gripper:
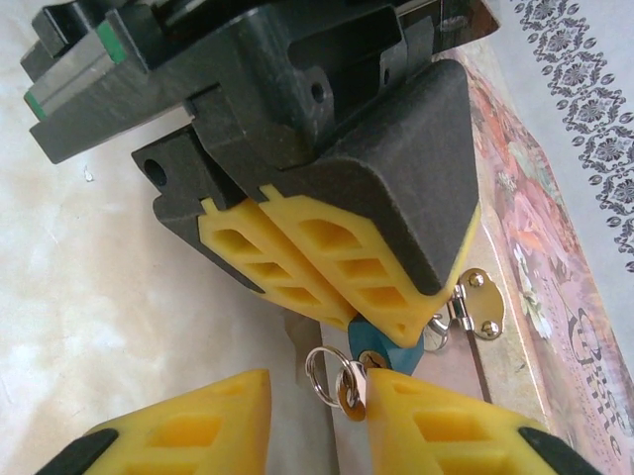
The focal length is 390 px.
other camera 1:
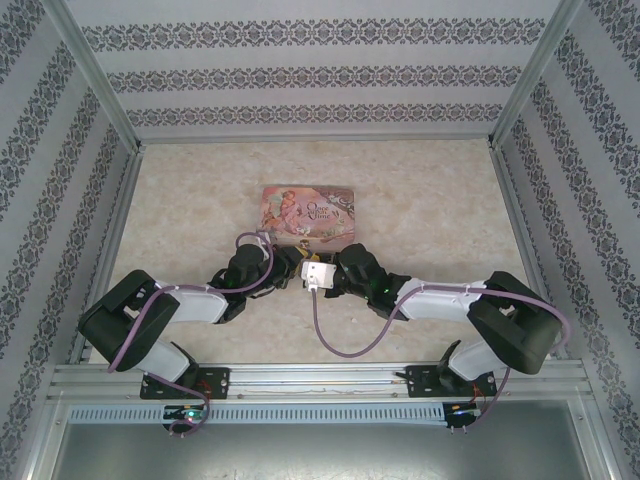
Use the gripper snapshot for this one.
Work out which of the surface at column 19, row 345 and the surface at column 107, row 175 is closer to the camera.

surface at column 19, row 345

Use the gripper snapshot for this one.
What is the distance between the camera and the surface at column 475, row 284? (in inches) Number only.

4.9

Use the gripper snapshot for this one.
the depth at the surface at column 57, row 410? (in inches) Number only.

5.2

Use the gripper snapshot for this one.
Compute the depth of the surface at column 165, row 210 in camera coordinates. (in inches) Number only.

3.3

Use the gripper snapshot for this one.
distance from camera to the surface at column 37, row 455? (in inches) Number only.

4.9

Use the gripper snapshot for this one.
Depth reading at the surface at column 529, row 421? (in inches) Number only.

2.6

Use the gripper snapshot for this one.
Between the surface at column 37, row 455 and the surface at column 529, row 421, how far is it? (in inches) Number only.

5.7

